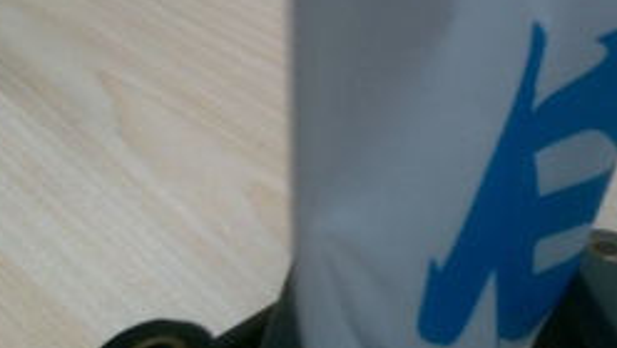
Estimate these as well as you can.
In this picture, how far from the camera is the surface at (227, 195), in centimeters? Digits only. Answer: 19.8
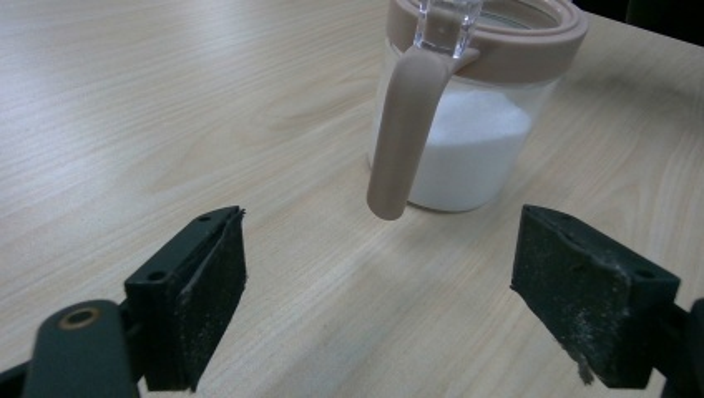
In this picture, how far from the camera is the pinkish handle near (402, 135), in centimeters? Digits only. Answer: 12.7
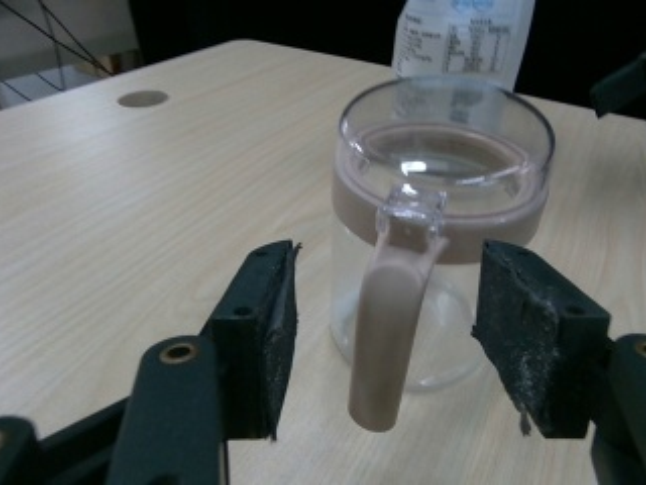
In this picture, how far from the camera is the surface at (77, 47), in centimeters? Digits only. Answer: 147.6
